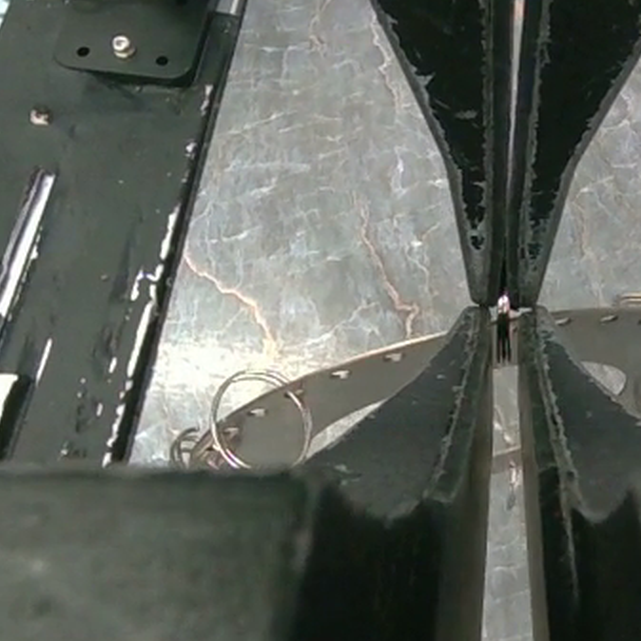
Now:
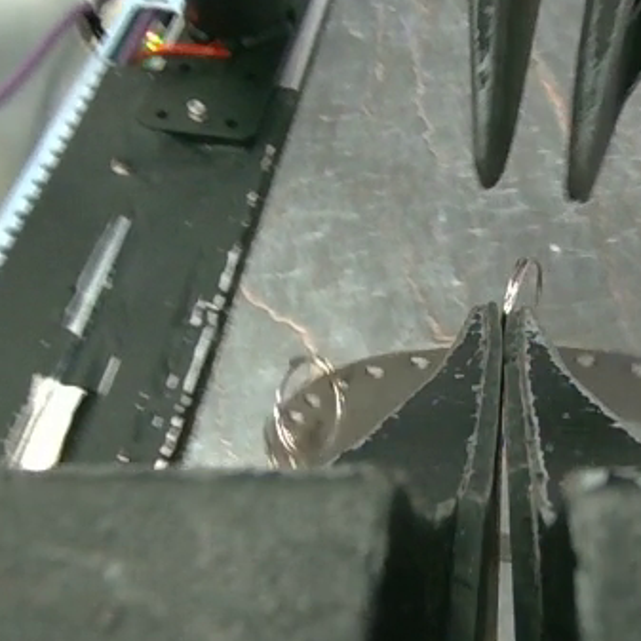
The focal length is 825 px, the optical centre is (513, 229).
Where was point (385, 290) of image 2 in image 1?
[339, 253]
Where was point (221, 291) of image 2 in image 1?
[161, 260]
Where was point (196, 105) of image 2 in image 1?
[121, 40]
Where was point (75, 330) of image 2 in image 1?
[3, 311]
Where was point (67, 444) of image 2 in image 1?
[1, 437]
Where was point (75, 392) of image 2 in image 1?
[7, 380]
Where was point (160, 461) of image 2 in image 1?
[105, 453]
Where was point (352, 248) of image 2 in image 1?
[303, 205]
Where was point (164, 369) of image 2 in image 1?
[104, 352]
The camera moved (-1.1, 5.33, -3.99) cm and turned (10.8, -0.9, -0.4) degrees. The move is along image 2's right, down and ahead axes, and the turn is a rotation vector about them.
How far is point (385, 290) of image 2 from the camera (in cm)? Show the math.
In image 1: (339, 253)
Lens distortion: small
Corrected for the turn = (339, 253) rotated by (-10.8, 0.9, 0.4) degrees = (348, 410)
Shift in y = 410 - 290 = 120 px
Pixels from centre = 410 - 229 = 181 px
Depth = (focal length * move down - pixels from centre * move ahead) / shift = (825 * 5.33 - 181 * (-3.99)) / 120 = (4397.25 - (-722.19)) / 120 = 5119.44 / 120 = 42.7 cm
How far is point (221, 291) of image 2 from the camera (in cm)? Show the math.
In image 1: (161, 260)
Lens distortion: small
Corrected for the turn = (161, 260) rotated by (-10.8, 0.9, 0.4) degrees = (167, 415)
Shift in y = 415 - 291 = 124 px
Pixels from centre = 415 - 229 = 186 px
Depth = (focal length * move down - pixels from centre * move ahead) / shift = (825 * 5.33 - 186 * (-3.99)) / 124 = (4397.25 - (-742.14)) / 124 = 5139.39 / 124 = 41.4 cm
